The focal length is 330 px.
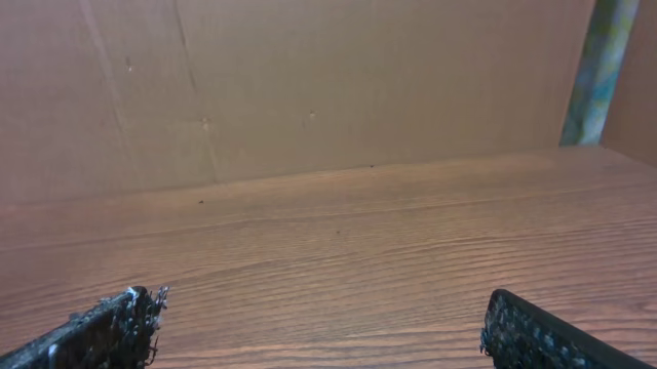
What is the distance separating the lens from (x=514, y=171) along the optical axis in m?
0.560

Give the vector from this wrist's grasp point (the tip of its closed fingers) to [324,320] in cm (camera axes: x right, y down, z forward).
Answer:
(0.0, 9.7, 22.4)

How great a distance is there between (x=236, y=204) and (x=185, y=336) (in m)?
0.258

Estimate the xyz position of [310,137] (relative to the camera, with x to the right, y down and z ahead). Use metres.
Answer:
(-0.028, -0.082, 0.611)

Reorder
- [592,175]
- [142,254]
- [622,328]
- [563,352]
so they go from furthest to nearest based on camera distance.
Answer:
[592,175]
[142,254]
[622,328]
[563,352]

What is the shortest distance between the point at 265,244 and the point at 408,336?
21.9 cm

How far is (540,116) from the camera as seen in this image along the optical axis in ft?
2.014

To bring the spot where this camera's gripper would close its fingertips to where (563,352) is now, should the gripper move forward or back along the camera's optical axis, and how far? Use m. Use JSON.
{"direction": "back", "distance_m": 0.030}

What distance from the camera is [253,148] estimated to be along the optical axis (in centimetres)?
61.4

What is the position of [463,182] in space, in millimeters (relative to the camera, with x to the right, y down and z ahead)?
(224, 0, 539)

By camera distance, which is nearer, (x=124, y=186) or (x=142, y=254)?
(x=142, y=254)

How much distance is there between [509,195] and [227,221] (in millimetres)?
423

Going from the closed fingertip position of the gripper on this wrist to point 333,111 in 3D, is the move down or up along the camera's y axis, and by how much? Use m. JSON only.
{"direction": "up", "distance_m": 0.162}

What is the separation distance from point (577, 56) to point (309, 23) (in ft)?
1.529

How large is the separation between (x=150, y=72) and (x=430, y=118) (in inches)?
19.36

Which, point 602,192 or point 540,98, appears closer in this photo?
point 602,192

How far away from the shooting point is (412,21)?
1.766ft

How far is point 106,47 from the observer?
21.07 inches

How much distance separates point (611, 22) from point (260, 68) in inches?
23.30

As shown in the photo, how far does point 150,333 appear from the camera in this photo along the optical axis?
8.8 cm

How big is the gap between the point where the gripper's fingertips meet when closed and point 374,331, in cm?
23.4

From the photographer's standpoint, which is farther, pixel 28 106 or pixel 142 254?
pixel 28 106

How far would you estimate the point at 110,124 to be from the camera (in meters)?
0.585

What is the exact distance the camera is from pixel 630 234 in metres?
0.386

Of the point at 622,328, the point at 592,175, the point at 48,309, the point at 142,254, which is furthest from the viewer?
the point at 592,175

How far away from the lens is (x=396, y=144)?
0.623 metres

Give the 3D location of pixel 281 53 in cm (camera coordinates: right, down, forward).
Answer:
(-7.3, -21.4, 55.1)
